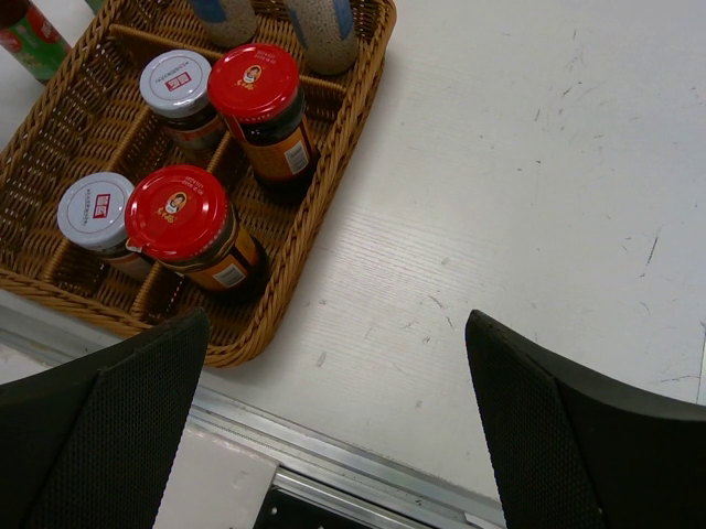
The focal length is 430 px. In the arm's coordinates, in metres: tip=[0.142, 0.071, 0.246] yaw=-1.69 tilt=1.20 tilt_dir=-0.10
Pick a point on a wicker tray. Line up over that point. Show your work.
Wicker tray: at (89, 126)
Going straight down, the gripper lands at: (360, 375)
Gap right in the image ≈ -0.286 m
Gap up in the image ≈ 0.254 m
Image right, in the arm's axes = (cos(yaw), sin(yaw)) = (cos(-1.69), sin(-1.69)) = (-0.119, -0.993)
Image up, in the arm's axes = (-sin(yaw), cos(yaw)) = (0.993, -0.119)
Move = gap right × image right + gap up × image up = -0.286 × (-0.119, -0.993) + 0.254 × (0.993, -0.119) = (0.286, 0.254) m
New position = tip + move = (0.142, 0.071) + (0.286, 0.254) = (0.428, 0.325) m
Distance to move = √(0.286² + 0.254²) = 0.383 m
Lined up to begin with (within 0.02 m)? 0.383 ≥ 0.02, so no
